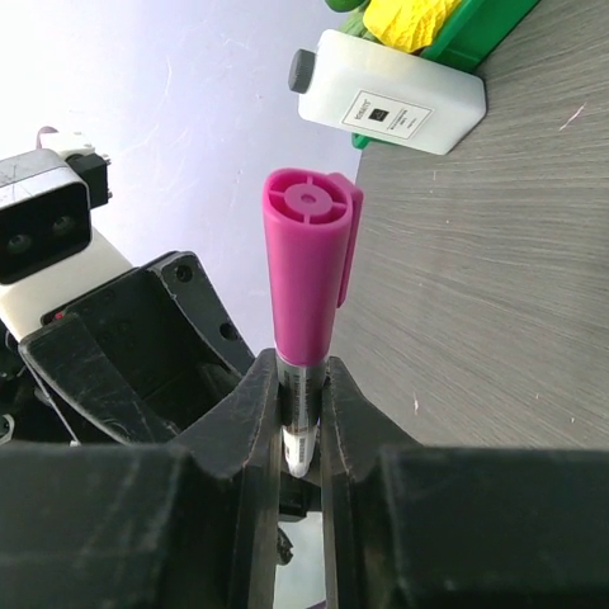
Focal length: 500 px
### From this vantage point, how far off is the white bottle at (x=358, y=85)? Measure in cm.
42.6 centimetres, roughly.

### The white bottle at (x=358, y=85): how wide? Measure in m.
Probably around 0.078 metres.

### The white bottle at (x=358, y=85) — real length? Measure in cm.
Around 18.0 centimetres, longest side.

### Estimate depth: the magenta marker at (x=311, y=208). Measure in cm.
It's 8.1 centimetres away.

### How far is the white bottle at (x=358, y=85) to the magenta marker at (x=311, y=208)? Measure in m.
I'd say 0.388 metres.

